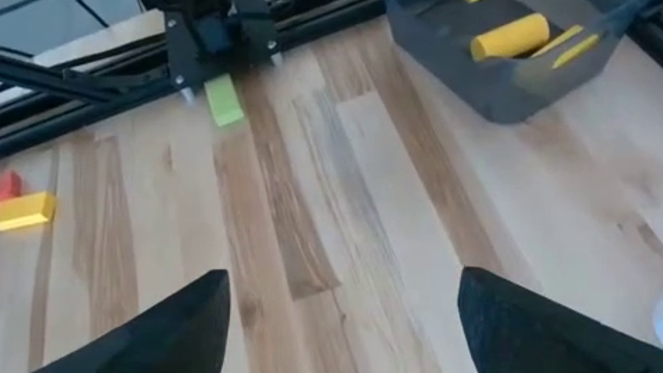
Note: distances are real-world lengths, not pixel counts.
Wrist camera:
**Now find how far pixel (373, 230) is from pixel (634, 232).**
0.186 m

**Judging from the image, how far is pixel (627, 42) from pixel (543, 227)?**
0.211 m

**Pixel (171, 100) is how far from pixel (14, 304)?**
0.265 m

